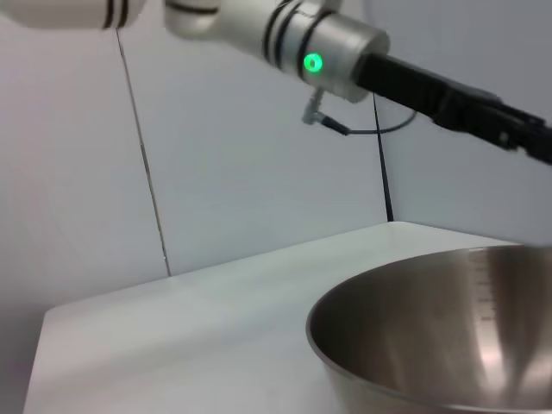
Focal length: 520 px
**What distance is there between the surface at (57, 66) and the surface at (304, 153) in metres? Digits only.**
0.398

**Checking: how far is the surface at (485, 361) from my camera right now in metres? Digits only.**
0.375

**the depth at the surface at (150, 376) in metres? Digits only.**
0.494

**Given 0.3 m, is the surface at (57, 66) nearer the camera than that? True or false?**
False

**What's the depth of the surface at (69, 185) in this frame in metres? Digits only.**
0.761

